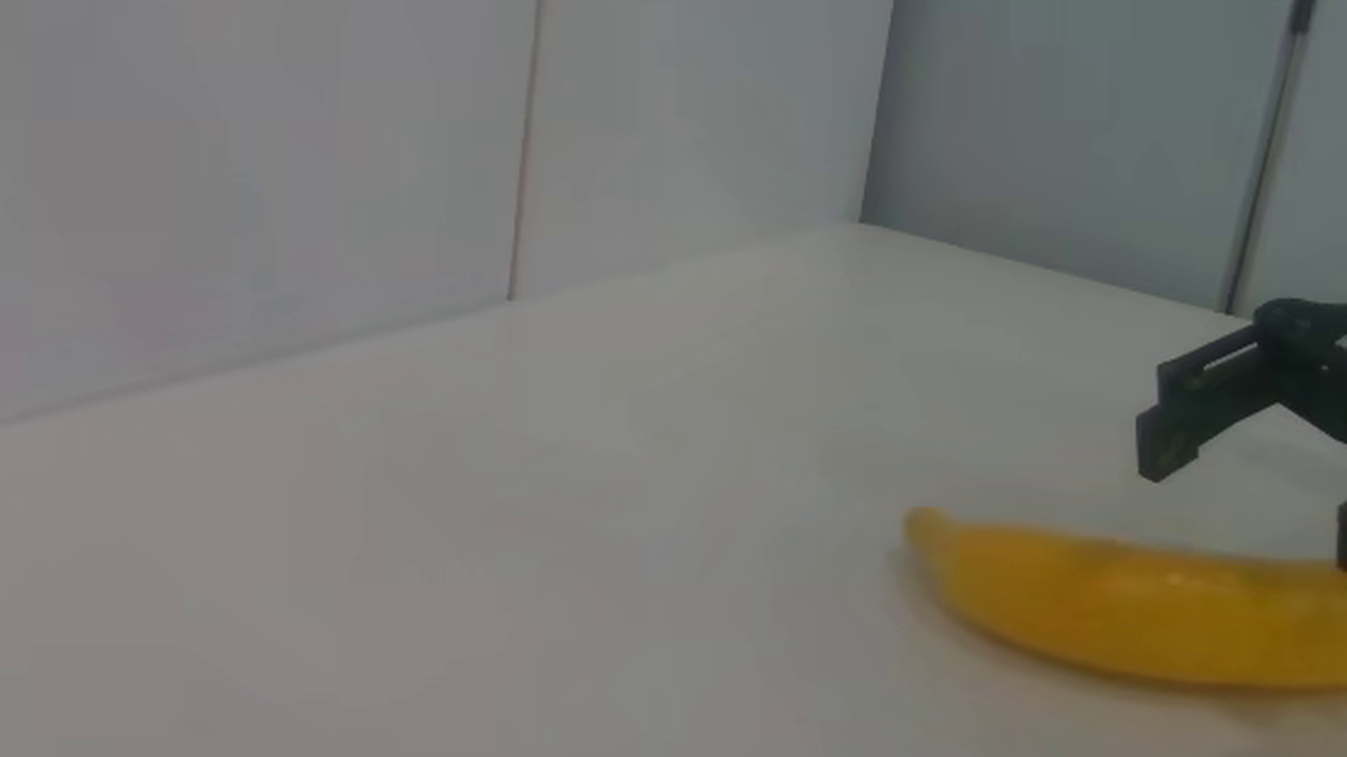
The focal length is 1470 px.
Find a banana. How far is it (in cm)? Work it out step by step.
Location: (1180, 617)
Endpoints: (1157, 678), (1171, 553)
Apparent span = √((1171 − 1157)² + (678 − 553)²) = 126 px
Actual span ≈ 3.7 cm
Depth = focal length × actual span ÷ apparent span = 1470 × 3.7 ÷ 126 = 43.2 cm
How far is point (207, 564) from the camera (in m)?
0.439
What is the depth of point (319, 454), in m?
0.523
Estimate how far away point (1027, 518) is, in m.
0.544
